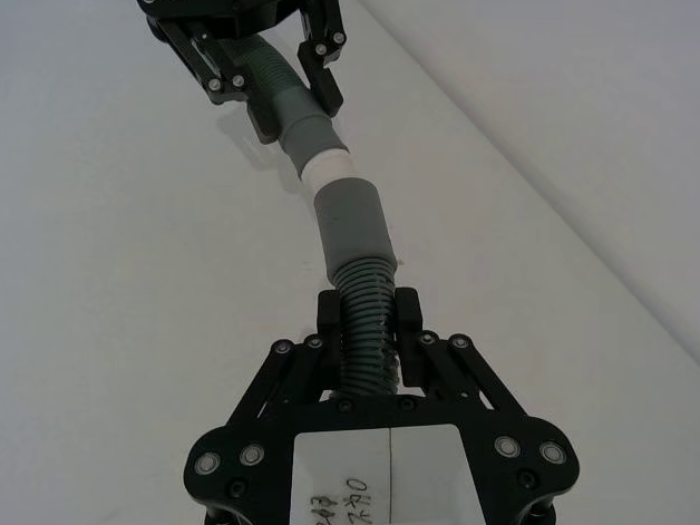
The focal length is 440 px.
The extra depth of pixel (428, 93) over the wider cuff at pixel (349, 222) is 0.200 metres.
The distance between the lens and pixel (477, 166) is 0.328 metres.
Measured from the camera, pixel (23, 311) is 0.216 metres away.
Weighing pixel (544, 91) against pixel (31, 369) for camera distance, the nearer is pixel (31, 369).
The estimated depth of pixel (602, 185) from the camera is 0.323 metres.
Taking depth into account, pixel (23, 311) and the wider cuff at pixel (349, 222) are 0.174 metres apart.
